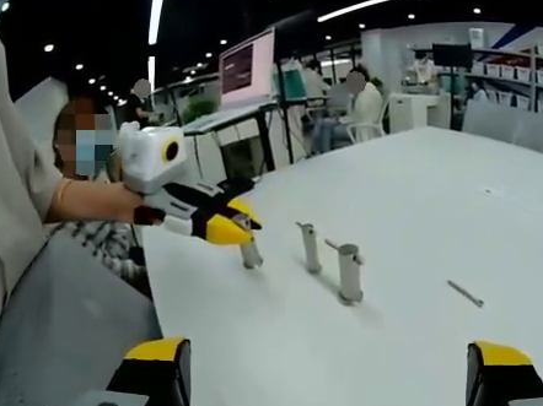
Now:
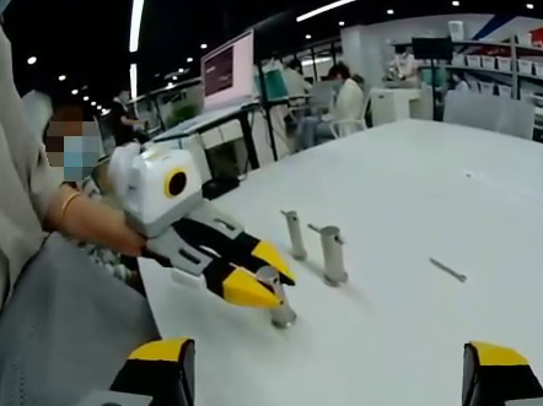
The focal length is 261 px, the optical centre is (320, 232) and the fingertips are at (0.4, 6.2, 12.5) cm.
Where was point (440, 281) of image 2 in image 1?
[456, 304]
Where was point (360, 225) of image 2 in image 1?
[377, 240]
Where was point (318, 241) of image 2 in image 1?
[335, 258]
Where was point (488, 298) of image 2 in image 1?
[502, 320]
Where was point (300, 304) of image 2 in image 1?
[311, 318]
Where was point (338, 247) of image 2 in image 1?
[356, 266]
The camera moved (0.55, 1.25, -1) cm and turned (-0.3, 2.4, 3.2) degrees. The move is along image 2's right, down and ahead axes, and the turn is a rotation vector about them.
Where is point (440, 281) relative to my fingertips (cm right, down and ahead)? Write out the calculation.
In image 1: (456, 304)
Lens distortion: too large to triangulate
Depth ≈ 25.8 cm
Right of the camera ≈ 12.9 cm
Down from the camera ≈ 5.3 cm
From the fingertips = (right, down, depth) - fingertips = (12.9, 5.3, 25.8) - (0.4, 6.2, 12.5) = (12.5, -0.9, 13.3) cm
If I closed now, would that point be between the fingertips? no
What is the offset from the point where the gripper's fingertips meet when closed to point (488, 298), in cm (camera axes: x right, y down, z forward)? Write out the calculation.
In image 1: (502, 320)
Lens distortion: too large to triangulate
Depth ≈ 22.4 cm
Right of the camera ≈ 17.3 cm
Down from the camera ≈ 6.8 cm
From the fingertips = (right, down, depth) - fingertips = (17.3, 6.8, 22.4) - (0.4, 6.2, 12.5) = (16.9, 0.6, 9.9) cm
If I closed now, would that point be between the fingertips? no
